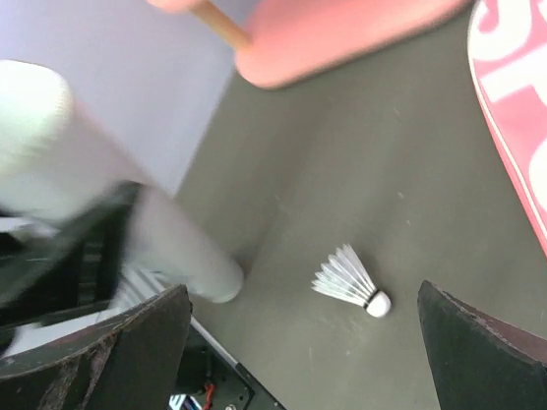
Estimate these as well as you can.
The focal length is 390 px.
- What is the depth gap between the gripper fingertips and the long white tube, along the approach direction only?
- 65 mm.
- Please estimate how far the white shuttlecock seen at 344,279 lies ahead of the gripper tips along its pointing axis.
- 145 mm.
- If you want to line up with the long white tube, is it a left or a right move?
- Left.
